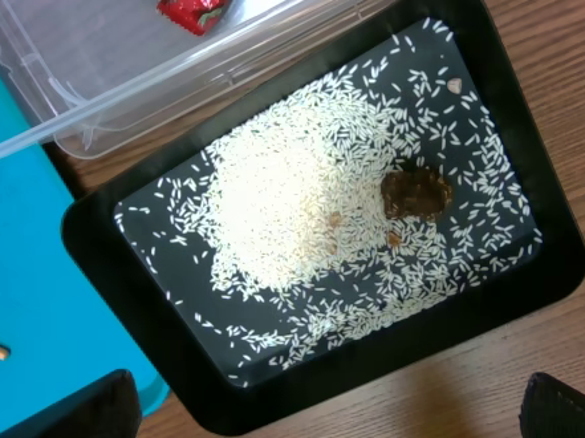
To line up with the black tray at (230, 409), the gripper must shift left.
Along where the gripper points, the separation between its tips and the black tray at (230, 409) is 16 cm.
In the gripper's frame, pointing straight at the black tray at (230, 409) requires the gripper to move down.
